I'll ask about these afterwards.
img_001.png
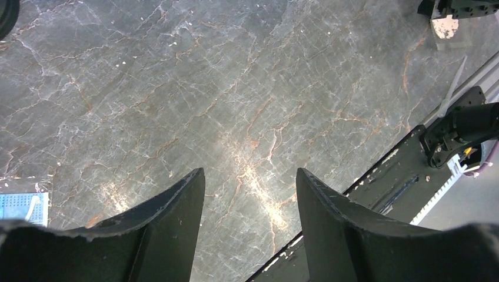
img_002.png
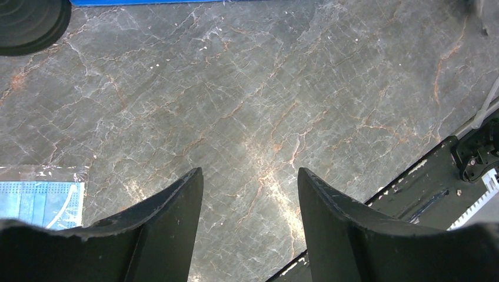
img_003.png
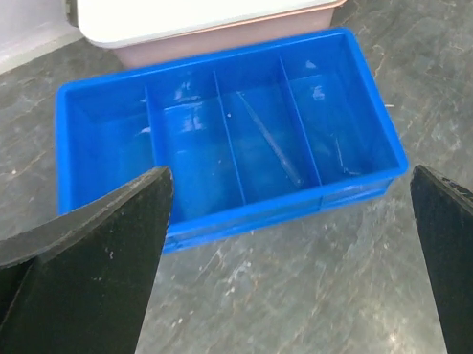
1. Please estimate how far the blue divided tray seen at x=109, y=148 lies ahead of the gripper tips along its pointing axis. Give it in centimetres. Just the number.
22.4
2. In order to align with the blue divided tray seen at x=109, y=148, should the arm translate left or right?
left
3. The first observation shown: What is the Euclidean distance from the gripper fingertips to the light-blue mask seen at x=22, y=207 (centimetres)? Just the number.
23.5
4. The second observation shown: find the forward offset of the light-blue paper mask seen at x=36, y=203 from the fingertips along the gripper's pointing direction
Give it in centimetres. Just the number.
3.3
